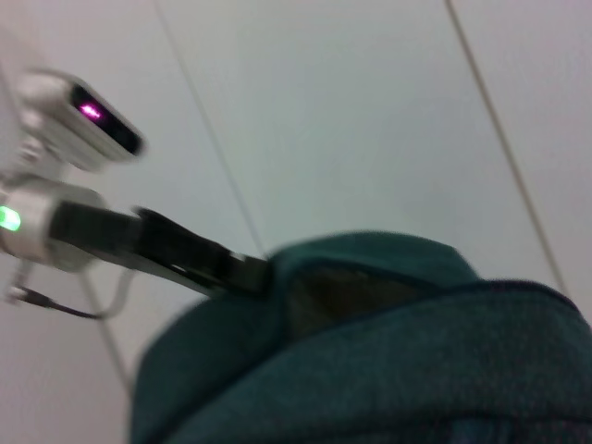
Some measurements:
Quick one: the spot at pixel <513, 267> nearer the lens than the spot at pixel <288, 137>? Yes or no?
yes

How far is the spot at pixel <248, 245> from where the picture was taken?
about 71.6 centimeters

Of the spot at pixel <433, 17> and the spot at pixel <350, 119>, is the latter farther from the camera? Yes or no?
yes

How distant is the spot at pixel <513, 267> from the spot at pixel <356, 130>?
about 18.3 centimeters

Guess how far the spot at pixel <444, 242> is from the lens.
about 49.3 centimeters

